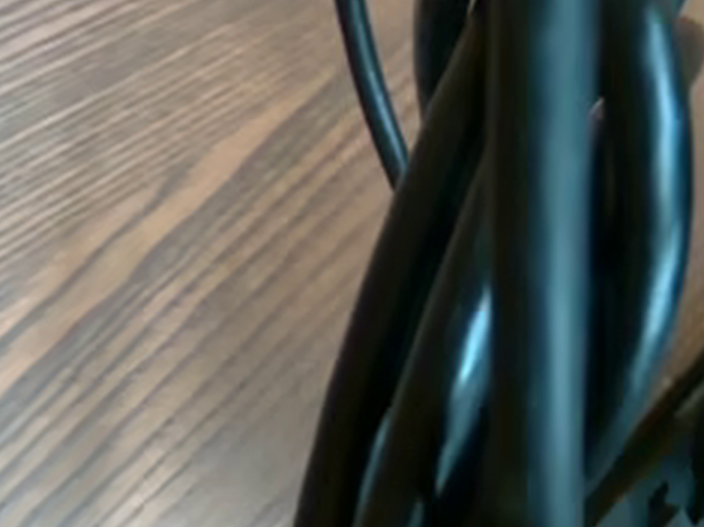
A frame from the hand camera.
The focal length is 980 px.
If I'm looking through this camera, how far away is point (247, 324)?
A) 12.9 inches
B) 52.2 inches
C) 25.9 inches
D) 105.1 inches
A
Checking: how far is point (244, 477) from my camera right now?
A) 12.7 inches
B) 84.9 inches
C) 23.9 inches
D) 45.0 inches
A
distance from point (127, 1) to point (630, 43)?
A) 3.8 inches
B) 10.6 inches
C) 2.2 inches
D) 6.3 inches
B
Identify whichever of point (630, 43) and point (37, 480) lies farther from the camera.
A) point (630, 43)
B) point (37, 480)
B
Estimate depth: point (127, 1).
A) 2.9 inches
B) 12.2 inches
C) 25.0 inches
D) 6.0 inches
B
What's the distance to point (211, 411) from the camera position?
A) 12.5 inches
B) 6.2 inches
A
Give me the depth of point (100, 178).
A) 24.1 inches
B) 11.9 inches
B
